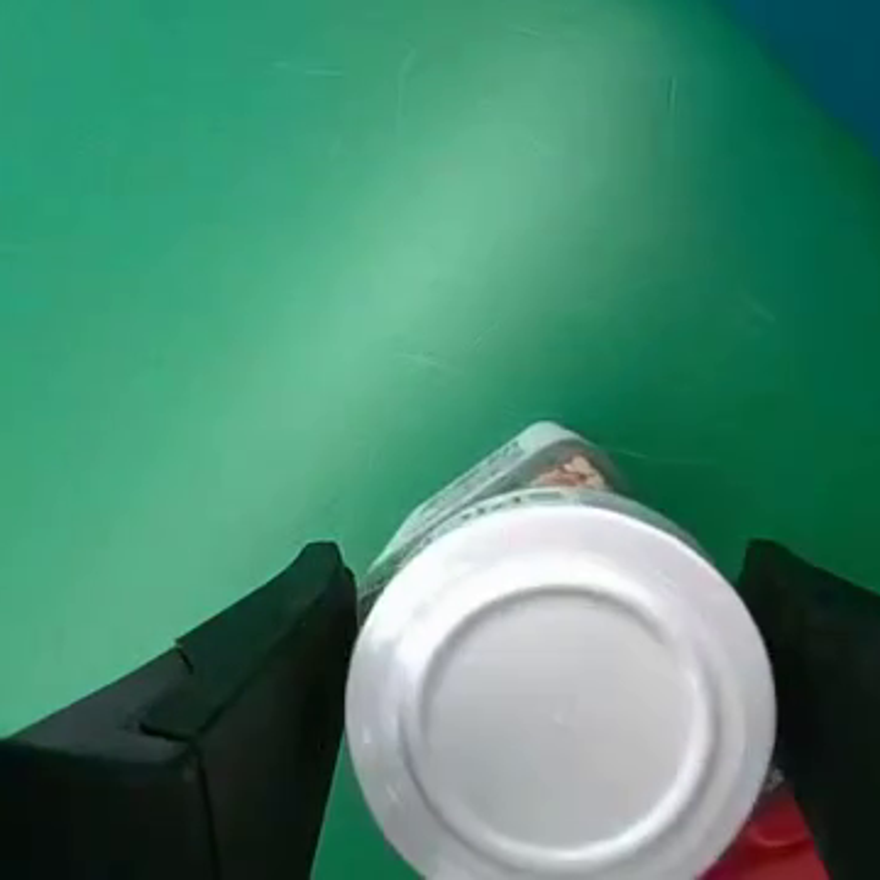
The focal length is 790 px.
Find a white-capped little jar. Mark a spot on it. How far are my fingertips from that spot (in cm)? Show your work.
Where the fingertips would meet: pixel (542, 585), depth ≈ 11.0 cm
White-capped little jar: pixel (561, 705), depth ≈ 8.3 cm
Ahead = object depth − fingertip depth = 8.3 − 11.0 = -2.7 cm
Right of the fingertips ≈ 0.0 cm
Down from the fingertips ≈ 0.8 cm
Straight-line distance = √(ahead² + right² + down²) = √((-2.7)² + 0.0² + 0.8²) = 2.8 cm
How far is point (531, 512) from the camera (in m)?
0.08
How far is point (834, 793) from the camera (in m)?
0.08
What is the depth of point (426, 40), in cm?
18.1
